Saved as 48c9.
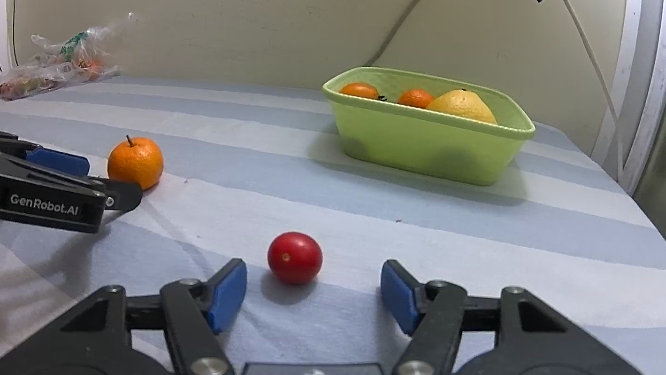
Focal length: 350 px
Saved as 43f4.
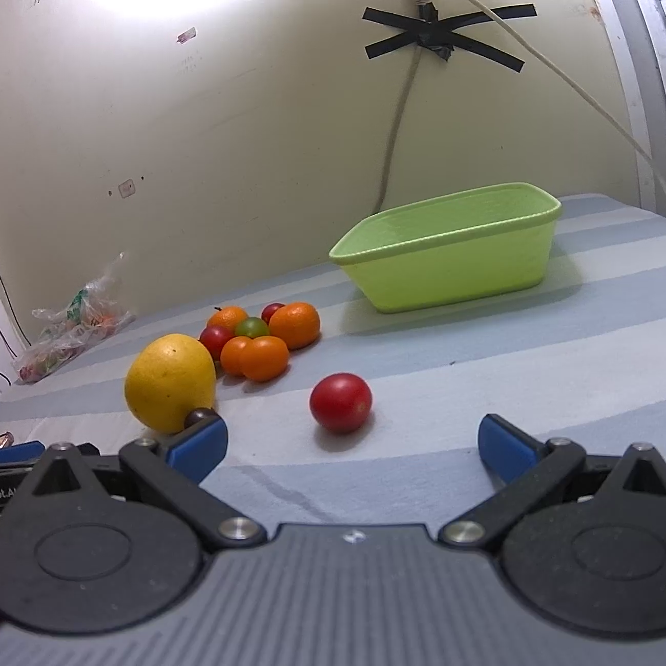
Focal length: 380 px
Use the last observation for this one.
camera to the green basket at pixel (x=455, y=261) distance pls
It's 240 millimeters away.

